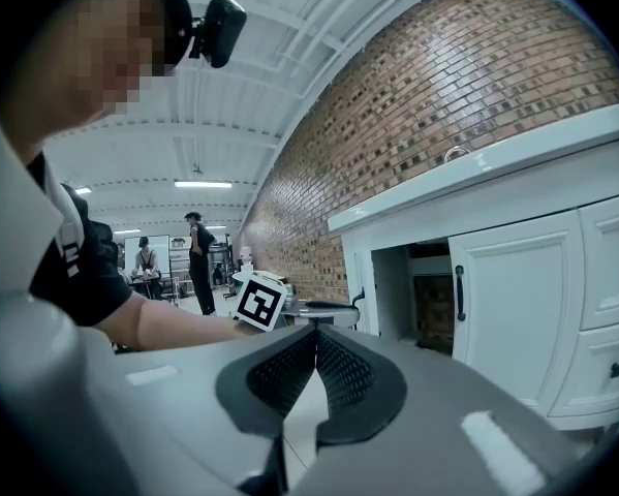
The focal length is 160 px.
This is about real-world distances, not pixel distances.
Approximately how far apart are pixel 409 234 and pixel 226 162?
11.539 ft

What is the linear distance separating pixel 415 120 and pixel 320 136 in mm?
981

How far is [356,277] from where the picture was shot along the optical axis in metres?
0.519

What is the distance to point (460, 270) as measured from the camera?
24.3 cm

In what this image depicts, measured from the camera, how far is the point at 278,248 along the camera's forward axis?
8.373 ft

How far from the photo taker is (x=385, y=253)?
2.007ft

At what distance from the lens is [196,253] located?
2322 mm

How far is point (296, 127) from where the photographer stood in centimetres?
182.5

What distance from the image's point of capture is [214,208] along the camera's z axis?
14.480 feet

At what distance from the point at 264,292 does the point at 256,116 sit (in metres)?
2.749

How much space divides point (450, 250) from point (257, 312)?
395 mm

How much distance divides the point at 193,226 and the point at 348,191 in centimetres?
252.4

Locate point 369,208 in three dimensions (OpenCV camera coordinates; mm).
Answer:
(166, -111, 407)

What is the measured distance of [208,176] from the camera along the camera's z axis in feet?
9.978

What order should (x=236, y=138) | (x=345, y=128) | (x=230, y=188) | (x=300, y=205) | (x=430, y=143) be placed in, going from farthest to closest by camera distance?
(x=230, y=188) → (x=236, y=138) → (x=300, y=205) → (x=345, y=128) → (x=430, y=143)

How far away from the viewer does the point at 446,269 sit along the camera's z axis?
0.566m

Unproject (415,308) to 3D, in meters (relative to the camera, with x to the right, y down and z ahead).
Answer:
(0.566, 0.324, 0.699)

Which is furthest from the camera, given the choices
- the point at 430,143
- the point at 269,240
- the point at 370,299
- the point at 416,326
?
the point at 269,240

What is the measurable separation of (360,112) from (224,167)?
300.7 centimetres

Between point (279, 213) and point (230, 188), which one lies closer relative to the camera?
point (279, 213)

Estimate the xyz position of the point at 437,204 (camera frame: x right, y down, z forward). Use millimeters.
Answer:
(293, -102, 288)

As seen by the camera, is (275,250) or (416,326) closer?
(416,326)

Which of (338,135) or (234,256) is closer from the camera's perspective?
(338,135)
